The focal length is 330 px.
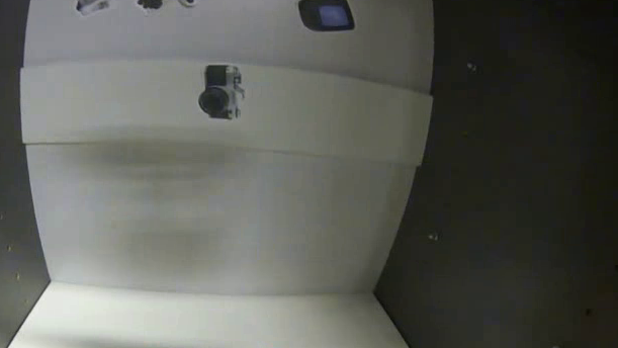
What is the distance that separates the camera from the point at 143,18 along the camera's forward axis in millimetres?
193

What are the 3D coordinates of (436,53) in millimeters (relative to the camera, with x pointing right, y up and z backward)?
(119, 122, -261)

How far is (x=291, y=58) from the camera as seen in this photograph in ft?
0.768

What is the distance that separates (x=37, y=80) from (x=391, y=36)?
0.278 meters

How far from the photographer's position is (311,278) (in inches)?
11.88

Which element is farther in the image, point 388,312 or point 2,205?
point 388,312

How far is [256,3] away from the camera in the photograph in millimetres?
215

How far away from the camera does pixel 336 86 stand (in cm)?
24.7

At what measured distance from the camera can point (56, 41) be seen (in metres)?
0.174

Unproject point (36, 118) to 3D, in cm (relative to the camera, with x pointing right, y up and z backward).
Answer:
(-19.5, 5.7, -18.4)

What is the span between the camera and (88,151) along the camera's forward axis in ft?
0.672

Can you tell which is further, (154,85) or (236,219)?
(236,219)

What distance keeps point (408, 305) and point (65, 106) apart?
340 millimetres

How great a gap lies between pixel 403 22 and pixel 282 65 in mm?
119

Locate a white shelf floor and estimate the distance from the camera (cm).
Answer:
[127, 325], 20.4 cm

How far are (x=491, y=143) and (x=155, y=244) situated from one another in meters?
0.273

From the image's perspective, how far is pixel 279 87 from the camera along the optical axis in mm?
235

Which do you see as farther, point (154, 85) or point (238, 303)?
point (238, 303)
